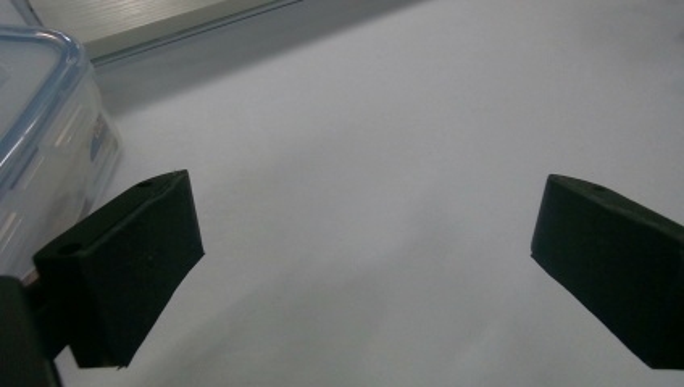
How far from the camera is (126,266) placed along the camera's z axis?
66 millimetres

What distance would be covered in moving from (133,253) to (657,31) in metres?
0.364

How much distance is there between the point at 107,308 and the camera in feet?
0.199

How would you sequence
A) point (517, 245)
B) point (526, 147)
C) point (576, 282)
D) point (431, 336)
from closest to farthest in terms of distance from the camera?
point (576, 282)
point (431, 336)
point (517, 245)
point (526, 147)

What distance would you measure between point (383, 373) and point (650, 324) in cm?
7.7

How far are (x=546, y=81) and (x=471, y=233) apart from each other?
0.131 metres

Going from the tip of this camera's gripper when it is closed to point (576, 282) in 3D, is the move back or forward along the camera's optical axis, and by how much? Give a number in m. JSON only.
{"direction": "back", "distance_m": 0.032}

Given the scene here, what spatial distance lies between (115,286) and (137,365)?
67 millimetres

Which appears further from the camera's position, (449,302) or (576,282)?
(449,302)

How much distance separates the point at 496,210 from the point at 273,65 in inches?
5.71

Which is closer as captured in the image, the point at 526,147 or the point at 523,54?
the point at 526,147

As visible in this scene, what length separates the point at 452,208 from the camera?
0.511ft

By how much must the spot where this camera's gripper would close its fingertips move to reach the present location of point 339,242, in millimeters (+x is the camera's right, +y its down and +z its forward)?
(-11, 18, 30)

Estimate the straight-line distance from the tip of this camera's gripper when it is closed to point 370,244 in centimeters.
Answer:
3.6

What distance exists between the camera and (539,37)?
0.803 ft

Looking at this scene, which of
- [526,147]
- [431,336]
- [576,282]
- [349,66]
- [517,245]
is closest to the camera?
[576,282]

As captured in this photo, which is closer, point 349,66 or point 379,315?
point 379,315

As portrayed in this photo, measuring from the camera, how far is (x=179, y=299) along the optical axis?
125 mm

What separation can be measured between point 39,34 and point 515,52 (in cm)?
25.1

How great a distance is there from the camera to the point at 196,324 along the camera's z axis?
0.120m

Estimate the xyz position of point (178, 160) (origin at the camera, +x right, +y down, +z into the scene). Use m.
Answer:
(-0.075, -0.015, 0.160)

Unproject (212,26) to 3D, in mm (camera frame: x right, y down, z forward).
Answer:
(-80, -103, 215)

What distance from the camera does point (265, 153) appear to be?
166mm

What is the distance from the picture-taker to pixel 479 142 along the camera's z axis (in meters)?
0.181

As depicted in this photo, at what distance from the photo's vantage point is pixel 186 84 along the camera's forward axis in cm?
18.9

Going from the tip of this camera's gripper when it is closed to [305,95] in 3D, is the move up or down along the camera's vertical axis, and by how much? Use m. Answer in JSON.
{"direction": "up", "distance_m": 0.055}

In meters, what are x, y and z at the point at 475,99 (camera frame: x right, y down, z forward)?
(0.076, -0.054, 0.201)
